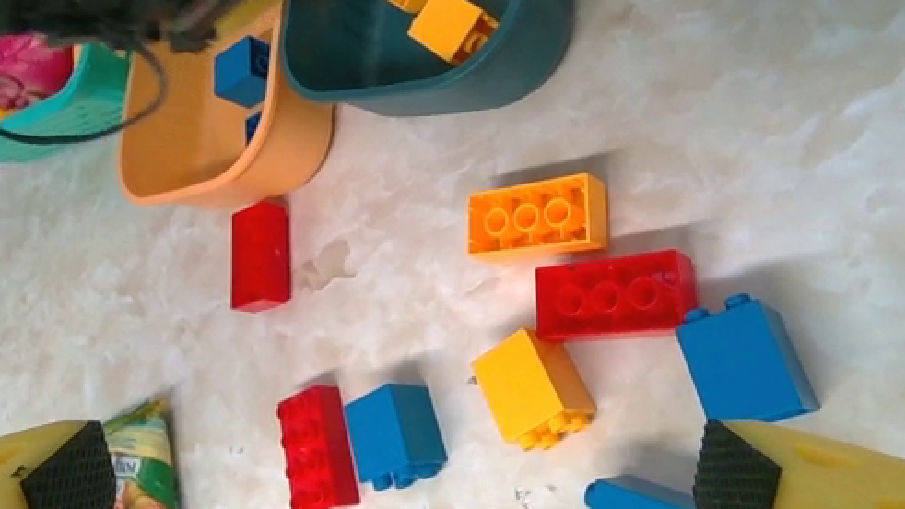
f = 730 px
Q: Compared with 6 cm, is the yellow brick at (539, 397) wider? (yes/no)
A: No.
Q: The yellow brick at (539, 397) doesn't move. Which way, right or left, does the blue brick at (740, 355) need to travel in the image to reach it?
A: Left.
